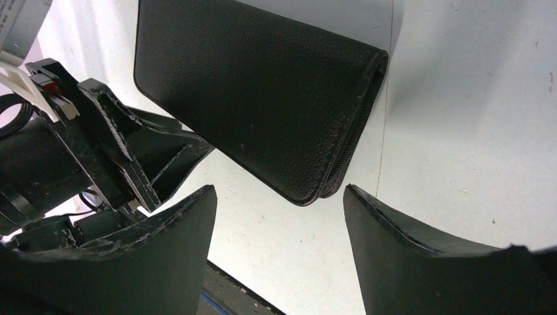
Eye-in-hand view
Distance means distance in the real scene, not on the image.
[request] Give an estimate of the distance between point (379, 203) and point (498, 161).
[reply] approximately 6.9 centimetres
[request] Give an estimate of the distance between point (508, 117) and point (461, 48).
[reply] approximately 3.8 centimetres
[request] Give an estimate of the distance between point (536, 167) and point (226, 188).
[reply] approximately 23.0 centimetres
